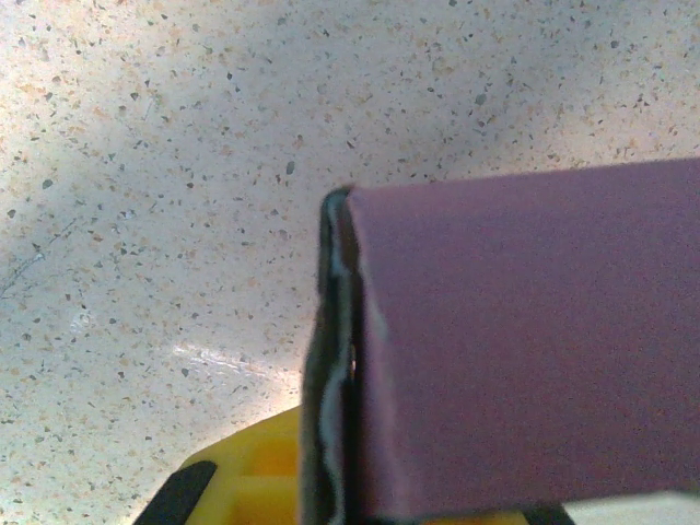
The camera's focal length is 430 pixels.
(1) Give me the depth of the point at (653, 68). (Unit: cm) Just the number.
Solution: 18.6
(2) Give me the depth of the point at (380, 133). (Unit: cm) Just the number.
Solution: 17.8
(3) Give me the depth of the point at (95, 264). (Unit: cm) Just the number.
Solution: 17.7
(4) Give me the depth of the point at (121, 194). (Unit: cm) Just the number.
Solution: 17.1
